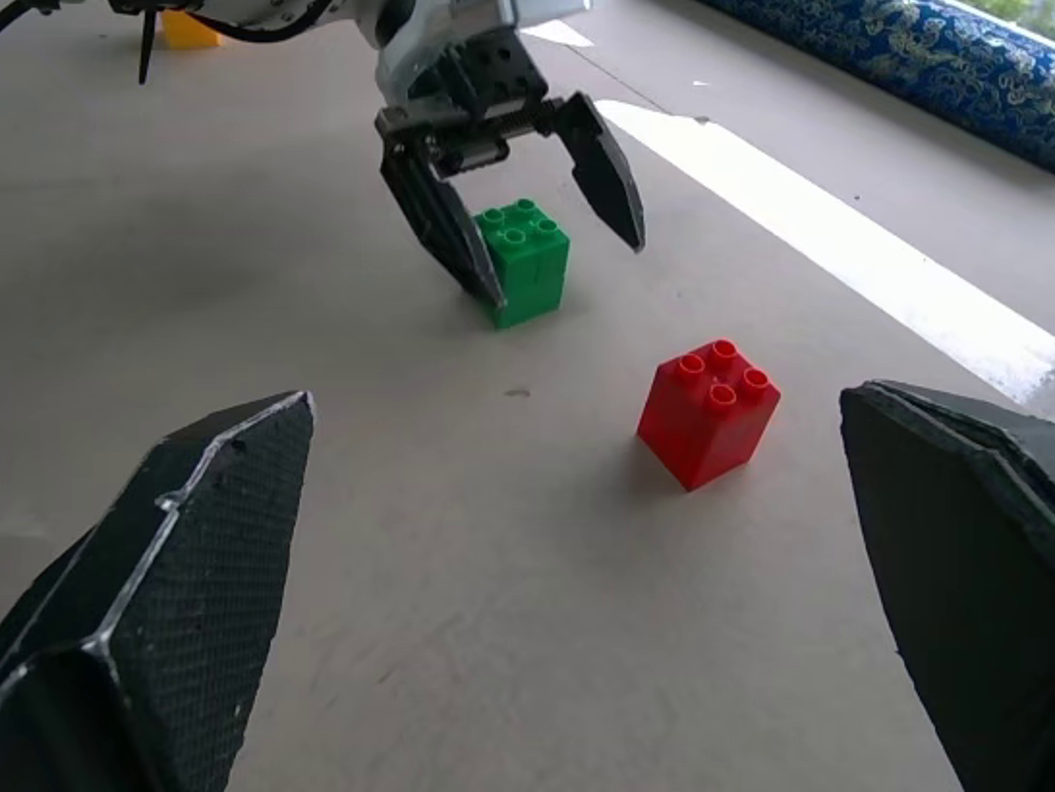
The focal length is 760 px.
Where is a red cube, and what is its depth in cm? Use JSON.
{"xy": [712, 404], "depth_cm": 24.3}
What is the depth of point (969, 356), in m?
0.333
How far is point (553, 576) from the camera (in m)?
0.236
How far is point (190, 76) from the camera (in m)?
0.444
